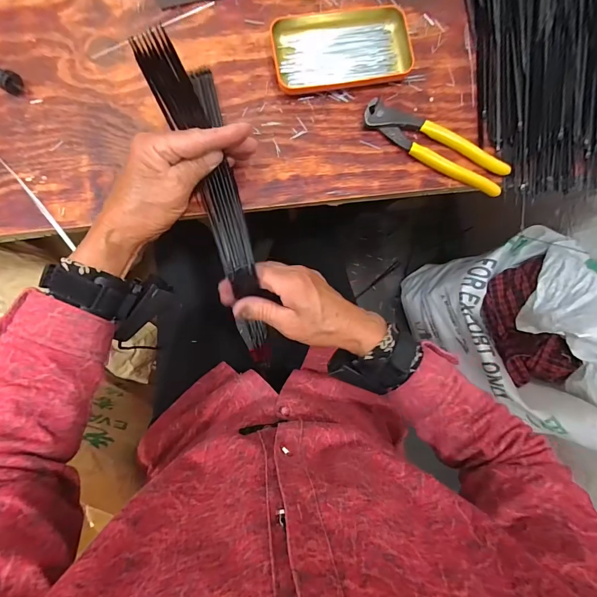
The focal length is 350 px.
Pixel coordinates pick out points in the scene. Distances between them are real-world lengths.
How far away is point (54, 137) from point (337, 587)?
0.450 meters

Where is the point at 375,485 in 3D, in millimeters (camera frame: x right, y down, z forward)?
(57, 139, 258)

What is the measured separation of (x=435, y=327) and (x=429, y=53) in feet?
2.218

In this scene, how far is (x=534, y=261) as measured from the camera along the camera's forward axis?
751 millimetres

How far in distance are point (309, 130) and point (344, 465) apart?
0.331m

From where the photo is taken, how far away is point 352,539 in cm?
20.4

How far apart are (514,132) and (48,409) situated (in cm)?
52.2

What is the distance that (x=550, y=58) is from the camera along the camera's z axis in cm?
37.7

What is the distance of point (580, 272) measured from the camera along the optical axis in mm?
635

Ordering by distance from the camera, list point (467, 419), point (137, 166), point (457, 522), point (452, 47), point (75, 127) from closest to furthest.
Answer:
point (457, 522) → point (137, 166) → point (467, 419) → point (75, 127) → point (452, 47)

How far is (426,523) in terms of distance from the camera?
0.239 metres

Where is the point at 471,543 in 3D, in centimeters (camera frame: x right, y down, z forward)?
(11.4, 16.1, 22.9)

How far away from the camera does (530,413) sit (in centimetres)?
72.5

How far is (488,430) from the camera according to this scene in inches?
12.63

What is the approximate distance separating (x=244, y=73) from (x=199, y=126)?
4.97 inches

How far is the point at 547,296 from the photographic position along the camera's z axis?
64.3cm

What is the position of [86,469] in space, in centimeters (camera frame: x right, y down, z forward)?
(-27.4, 22.2, 45.0)

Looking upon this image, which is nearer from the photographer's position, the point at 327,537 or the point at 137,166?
the point at 327,537

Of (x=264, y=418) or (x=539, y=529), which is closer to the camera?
(x=539, y=529)

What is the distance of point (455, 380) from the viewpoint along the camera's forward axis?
331mm

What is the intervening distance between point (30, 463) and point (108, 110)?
0.334 m

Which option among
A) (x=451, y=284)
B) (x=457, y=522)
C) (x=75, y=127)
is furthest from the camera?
(x=451, y=284)

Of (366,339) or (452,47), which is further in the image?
(452,47)
